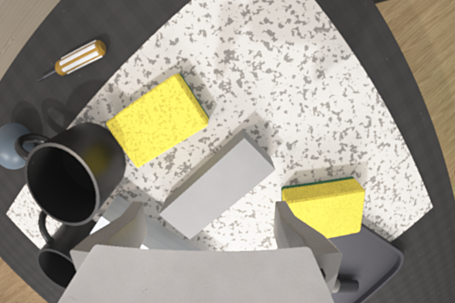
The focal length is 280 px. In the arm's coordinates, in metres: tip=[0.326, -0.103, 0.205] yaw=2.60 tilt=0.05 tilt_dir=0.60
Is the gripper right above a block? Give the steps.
Block: pixel (217, 185)
Spot straight below the gripper: (217, 147)
Offset right in the image: about 0.002 m
Offset up in the image: about -0.028 m
Image right, in the arm's axes = (cos(yaw), sin(yaw)) = (cos(2.60), sin(2.60)) = (-0.857, 0.516)
Image up, in the arm's axes = (-sin(yaw), cos(yaw)) = (-0.516, -0.857)
Move = offset right * image right + offset up * image up = 0.002 * (-0.857, 0.516) + (-0.028) * (-0.516, -0.857) = (0.013, 0.025) m
New position = tip + move = (0.326, -0.103) + (0.013, 0.025) = (0.339, -0.078) m
Length of the move = sqrt(0.013^2 + 0.025^2) = 0.028 m
Lined up (within 0.02 m)? 0.028 >= 0.02, so no
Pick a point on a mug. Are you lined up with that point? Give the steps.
Mug: pixel (67, 175)
Spot straight below the gripper: (217, 147)
Offset right in the image: about -0.186 m
Offset up in the image: about -0.035 m
Image right, in the arm's axes = (cos(yaw), sin(yaw)) = (cos(2.60), sin(2.60)) = (-0.857, 0.516)
Image up, in the arm's axes = (-sin(yaw), cos(yaw)) = (-0.516, -0.857)
Move = offset right * image right + offset up * image up = -0.186 * (-0.857, 0.516) + (-0.035) * (-0.516, -0.857) = (0.177, -0.066) m
New position = tip + move = (0.326, -0.103) + (0.177, -0.066) = (0.503, -0.169) m
Length of the move = sqrt(0.177^2 + (-0.066)^2) = 0.189 m
Lined up (within 0.02 m)? 0.189 >= 0.02, so no
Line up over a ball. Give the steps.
Ball: pixel (6, 145)
Spot straight below the gripper: (217, 147)
Offset right in the image: about -0.237 m
Offset up in the image: about 0.019 m
Image right, in the arm's axes = (cos(yaw), sin(yaw)) = (cos(2.60), sin(2.60)) = (-0.857, 0.516)
Image up, in the arm's axes = (-sin(yaw), cos(yaw)) = (-0.516, -0.857)
Move = offset right * image right + offset up * image up = -0.237 * (-0.857, 0.516) + 0.019 * (-0.516, -0.857) = (0.193, -0.139) m
New position = tip + move = (0.326, -0.103) + (0.193, -0.139) = (0.519, -0.242) m
Length of the move = sqrt(0.193^2 + (-0.139)^2) = 0.238 m
Lined up to begin with (within 0.02 m)? 0.238 >= 0.02, so no
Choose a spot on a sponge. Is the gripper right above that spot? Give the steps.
Sponge: pixel (159, 120)
Spot straight below the gripper: (217, 147)
Offset right in the image: about -0.054 m
Offset up in the image: about 0.036 m
Image right, in the arm's axes = (cos(yaw), sin(yaw)) = (cos(2.60), sin(2.60)) = (-0.857, 0.516)
Image up, in the arm's axes = (-sin(yaw), cos(yaw)) = (-0.516, -0.857)
Move = offset right * image right + offset up * image up = -0.054 * (-0.857, 0.516) + 0.036 * (-0.516, -0.857) = (0.028, -0.059) m
New position = tip + move = (0.326, -0.103) + (0.028, -0.059) = (0.354, -0.162) m
Length of the move = sqrt(0.028^2 + (-0.059)^2) = 0.065 m
Lined up (within 0.02 m)? 0.065 >= 0.02, so no
